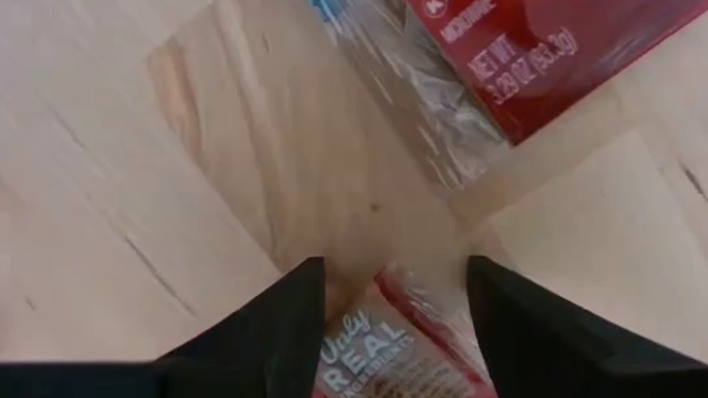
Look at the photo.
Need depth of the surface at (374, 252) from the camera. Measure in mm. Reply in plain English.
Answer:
From the viewpoint of this photo, the surface at (374, 252) is 106 mm away.
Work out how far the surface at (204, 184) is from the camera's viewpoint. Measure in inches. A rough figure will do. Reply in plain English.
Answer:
The surface at (204, 184) is at a depth of 4 in.
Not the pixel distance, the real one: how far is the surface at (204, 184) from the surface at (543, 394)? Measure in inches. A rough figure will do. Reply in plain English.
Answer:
The distance separating the surface at (204, 184) and the surface at (543, 394) is roughly 3 in.
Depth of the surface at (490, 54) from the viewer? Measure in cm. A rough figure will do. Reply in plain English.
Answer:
The range from the camera to the surface at (490, 54) is 9 cm.
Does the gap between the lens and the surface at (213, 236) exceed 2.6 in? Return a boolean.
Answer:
true
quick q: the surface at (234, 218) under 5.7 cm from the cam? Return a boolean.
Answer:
false
